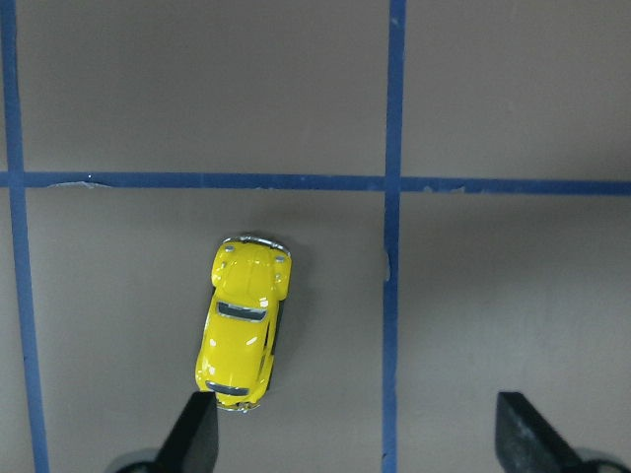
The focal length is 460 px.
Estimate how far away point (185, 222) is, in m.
0.28
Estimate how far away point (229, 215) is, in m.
0.28
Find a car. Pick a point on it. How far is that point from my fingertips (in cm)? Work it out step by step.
Where the fingertips would meet: at (353, 401), depth: about 16.0 cm
Car: at (250, 273), depth: about 26.6 cm
Forward = object depth - fingertip depth = 26.6 - 16.0 = 10.6 cm
Right of the fingertips: about -5.2 cm
Down from the fingertips: about -3.6 cm
Total distance = sqrt(forward^2 + right^2 + down^2) = sqrt(10.6^2 + (-5.2)^2 + (-3.6)^2) = 12.3 cm
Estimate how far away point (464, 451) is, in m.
0.30
